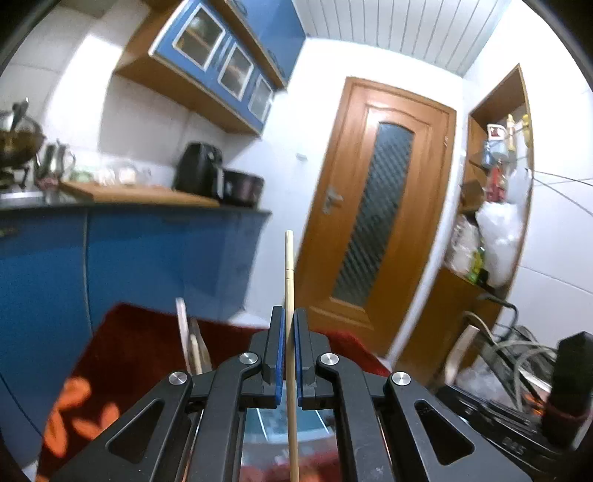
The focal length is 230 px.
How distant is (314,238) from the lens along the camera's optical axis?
150.8cm

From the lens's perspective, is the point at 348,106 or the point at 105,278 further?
the point at 348,106

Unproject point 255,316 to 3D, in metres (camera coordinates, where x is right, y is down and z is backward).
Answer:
(-0.279, 0.483, -1.698)

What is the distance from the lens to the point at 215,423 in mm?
48

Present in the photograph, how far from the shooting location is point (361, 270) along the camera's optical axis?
1.472 metres

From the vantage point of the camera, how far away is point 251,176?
1318mm

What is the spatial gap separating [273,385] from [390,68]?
1.973 metres

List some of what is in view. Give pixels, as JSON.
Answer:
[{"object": "pale wooden chopstick", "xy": [289, 267]}]

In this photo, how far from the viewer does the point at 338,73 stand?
1.283m

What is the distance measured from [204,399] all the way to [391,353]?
1.745 meters

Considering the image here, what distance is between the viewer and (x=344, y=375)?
0.228ft

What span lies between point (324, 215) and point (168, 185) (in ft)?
3.324

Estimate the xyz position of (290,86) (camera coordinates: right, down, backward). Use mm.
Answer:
(-9, -1248, -1379)

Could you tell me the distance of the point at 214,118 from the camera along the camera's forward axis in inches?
48.74

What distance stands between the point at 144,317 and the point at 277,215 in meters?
1.259

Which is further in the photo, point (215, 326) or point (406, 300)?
point (406, 300)

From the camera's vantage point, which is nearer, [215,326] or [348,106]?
[215,326]

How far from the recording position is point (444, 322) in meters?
0.961
